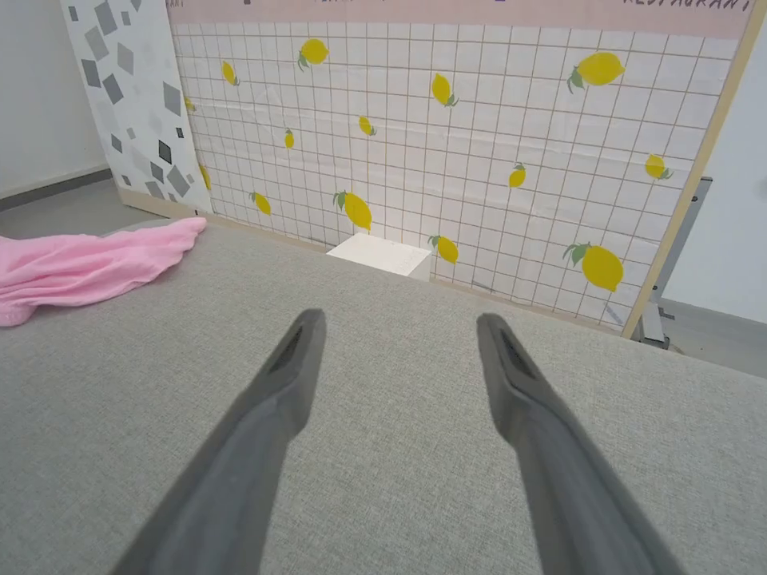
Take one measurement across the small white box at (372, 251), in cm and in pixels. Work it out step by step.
Actual size ≈ 24.1 cm
Endpoints: (341, 243), (429, 266)
Size in pixels = √((429 - 341)² + (266 - 243)²) = 91 px
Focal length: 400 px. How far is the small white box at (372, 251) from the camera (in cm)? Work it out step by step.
Distance = focal length × actual size / size in pixels = 400 × 24.1 / 91 = 105.9 cm
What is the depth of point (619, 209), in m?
0.749
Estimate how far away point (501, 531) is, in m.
0.211
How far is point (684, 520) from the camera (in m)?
0.216
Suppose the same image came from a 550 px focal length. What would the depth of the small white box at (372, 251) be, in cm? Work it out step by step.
Distance = focal length × actual size / size in pixels = 550 × 24.1 / 91 = 145.7 cm
